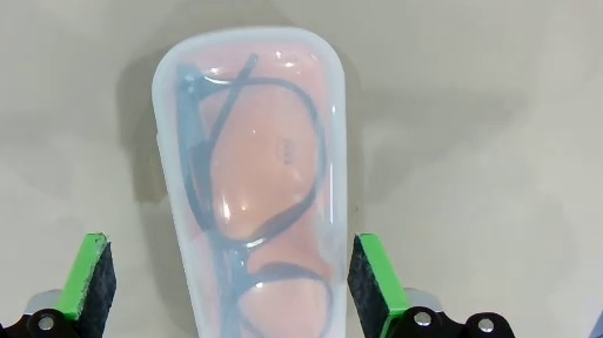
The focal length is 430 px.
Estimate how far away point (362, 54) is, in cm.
15.4
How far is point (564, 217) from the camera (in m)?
0.188
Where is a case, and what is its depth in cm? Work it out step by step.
Position in the image: (252, 200)
Edge pixels: (173, 213), (346, 208)
Size in pixels = √((346 − 173)² + (213 − 208)²) = 173 px
Real size ≈ 6.8 cm
Depth = focal length × real size / size in pixels = 430 × 6.8 / 173 = 16.9 cm
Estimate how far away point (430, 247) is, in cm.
18.5
